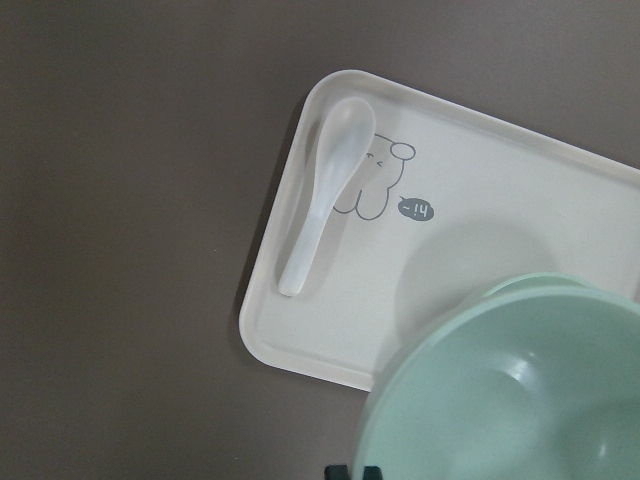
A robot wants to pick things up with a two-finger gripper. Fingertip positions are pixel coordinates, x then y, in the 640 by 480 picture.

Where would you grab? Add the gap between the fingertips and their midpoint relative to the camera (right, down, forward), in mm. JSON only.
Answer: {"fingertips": [[288, 184], [347, 212]], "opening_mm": 47, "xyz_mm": [-2, -32, 336]}

